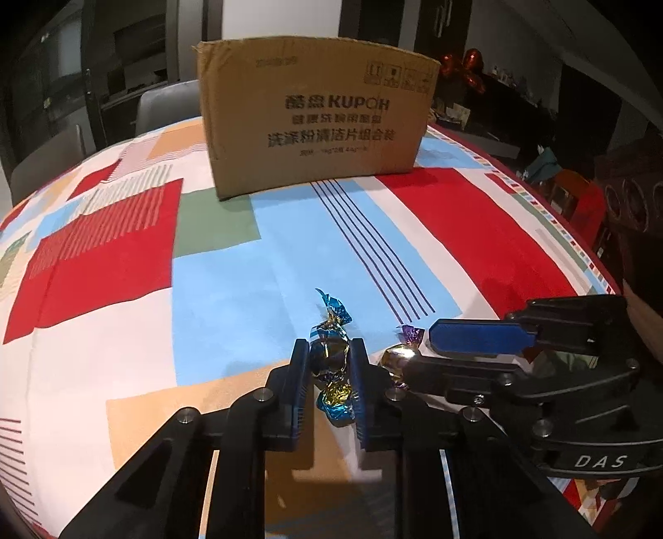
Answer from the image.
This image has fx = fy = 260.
Q: Estimate how far the spot at pixel column 429, row 106 lies from the spot at pixel column 135, row 280 in the physical scene. Report lengths in centimetres.
A: The distance is about 32 centimeters.
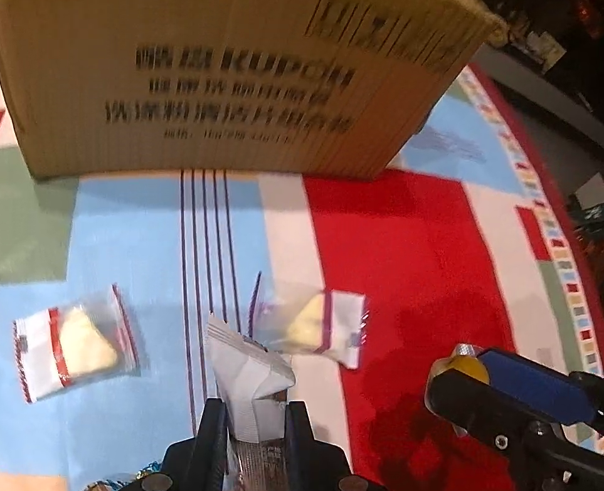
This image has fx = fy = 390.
Q: Estimate how far the spot at pixel column 46, row 462 lies from the spot at pixel column 477, row 36 in the physical scene. Report lengths in centimetres.
A: The distance is about 29 centimeters.
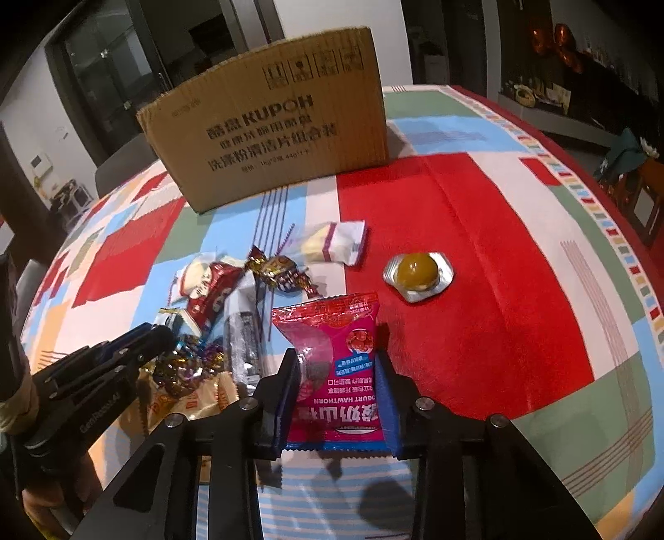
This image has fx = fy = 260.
Q: Estimate how far the spot at pixel column 219, row 381 lies from the spot at pixel column 315, row 279 in the physical scene. Report lengths in centimetres.
A: The distance is about 9 centimeters.
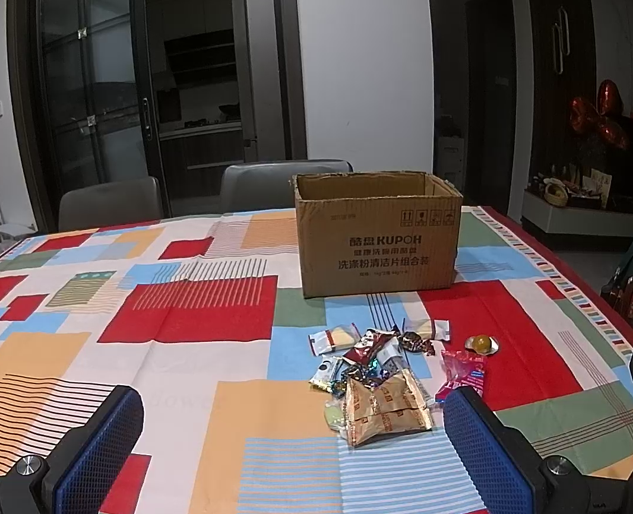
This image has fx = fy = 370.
Q: Estimate how far the spot at pixel column 198, row 116 lies from the spot at pixel column 505, row 175 in the physical scene. Report lengths in centimetres.
A: The distance is about 312 centimeters.
